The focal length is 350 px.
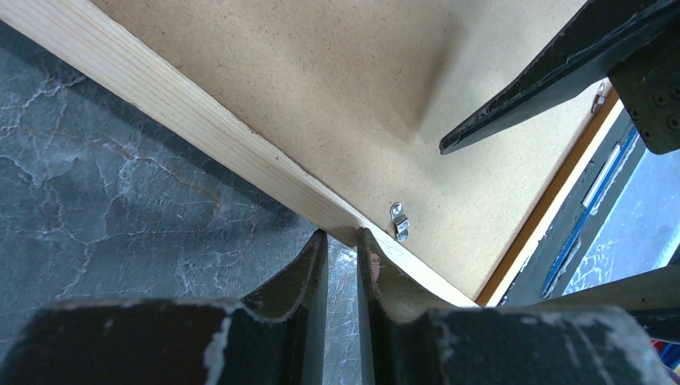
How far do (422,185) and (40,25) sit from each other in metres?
0.15

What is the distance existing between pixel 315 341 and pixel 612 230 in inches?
17.85

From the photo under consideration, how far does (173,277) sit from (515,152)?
0.652 feet

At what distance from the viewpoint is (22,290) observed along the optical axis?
105 millimetres

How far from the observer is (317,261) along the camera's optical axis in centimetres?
10.5

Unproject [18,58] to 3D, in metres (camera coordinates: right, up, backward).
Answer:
(-0.084, 0.035, -0.088)

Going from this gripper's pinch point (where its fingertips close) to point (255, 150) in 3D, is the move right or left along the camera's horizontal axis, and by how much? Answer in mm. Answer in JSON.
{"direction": "left", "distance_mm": 27}

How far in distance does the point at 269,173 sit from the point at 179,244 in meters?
0.04

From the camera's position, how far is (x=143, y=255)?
0.12 meters

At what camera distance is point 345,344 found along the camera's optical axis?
20.0cm

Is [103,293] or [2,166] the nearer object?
[2,166]

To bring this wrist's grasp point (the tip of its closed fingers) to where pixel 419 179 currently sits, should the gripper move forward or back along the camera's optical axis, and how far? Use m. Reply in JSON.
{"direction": "forward", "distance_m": 0.024}

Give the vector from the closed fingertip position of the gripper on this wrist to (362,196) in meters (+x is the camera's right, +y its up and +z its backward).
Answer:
(0.009, 0.017, -0.006)

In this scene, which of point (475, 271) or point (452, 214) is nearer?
point (452, 214)

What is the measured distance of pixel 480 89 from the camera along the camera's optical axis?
0.582 feet

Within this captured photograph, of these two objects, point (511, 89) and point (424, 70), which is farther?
point (424, 70)

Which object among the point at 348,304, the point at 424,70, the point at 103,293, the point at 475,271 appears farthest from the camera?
the point at 475,271

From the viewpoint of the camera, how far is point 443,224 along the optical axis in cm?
19.7

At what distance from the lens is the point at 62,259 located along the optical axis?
108 millimetres

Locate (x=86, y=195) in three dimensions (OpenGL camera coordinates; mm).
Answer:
(-80, -1, -106)

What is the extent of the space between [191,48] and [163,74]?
0.60 inches

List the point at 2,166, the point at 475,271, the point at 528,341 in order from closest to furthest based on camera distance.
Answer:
the point at 528,341 → the point at 2,166 → the point at 475,271

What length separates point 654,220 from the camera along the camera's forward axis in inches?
19.77

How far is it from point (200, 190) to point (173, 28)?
0.177 feet

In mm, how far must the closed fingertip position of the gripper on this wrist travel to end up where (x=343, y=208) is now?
15

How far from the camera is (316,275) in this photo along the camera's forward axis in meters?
0.10

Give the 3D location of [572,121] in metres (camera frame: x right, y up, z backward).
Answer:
(0.161, 0.051, -0.244)
